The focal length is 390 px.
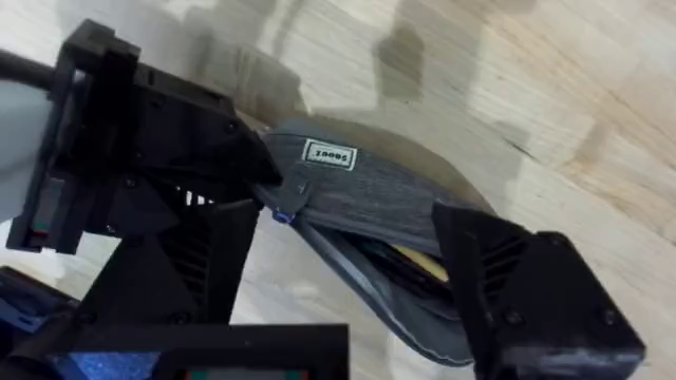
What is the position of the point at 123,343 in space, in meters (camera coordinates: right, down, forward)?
(-0.055, 0.040, 0.096)

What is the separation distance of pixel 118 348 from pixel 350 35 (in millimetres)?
241

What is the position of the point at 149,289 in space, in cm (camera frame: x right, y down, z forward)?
(-5.8, 3.2, 11.7)

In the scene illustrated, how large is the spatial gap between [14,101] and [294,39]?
18.2cm

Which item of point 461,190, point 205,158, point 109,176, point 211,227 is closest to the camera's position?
point 211,227

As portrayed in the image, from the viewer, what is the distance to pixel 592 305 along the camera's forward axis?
111 millimetres

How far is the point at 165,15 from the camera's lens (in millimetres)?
286

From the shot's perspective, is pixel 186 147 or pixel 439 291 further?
pixel 439 291

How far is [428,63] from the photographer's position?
0.909ft

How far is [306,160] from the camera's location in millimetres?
266

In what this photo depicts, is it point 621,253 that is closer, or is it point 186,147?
point 186,147

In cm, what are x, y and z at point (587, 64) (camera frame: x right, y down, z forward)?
(16.8, -8.2, 26.4)

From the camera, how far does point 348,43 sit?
27.8cm

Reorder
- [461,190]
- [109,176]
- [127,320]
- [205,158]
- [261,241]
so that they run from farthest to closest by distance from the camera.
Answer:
[261,241] > [461,190] > [205,158] > [109,176] > [127,320]

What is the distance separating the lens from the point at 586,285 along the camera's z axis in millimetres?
118

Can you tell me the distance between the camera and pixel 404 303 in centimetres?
27.8

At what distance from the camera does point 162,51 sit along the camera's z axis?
0.974 ft

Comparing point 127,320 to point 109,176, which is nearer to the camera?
point 127,320

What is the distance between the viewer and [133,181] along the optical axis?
19.2 centimetres

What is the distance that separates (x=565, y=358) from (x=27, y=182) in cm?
20.4

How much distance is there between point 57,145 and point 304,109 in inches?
6.79

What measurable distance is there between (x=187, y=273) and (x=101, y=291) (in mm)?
26

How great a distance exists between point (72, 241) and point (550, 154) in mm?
309
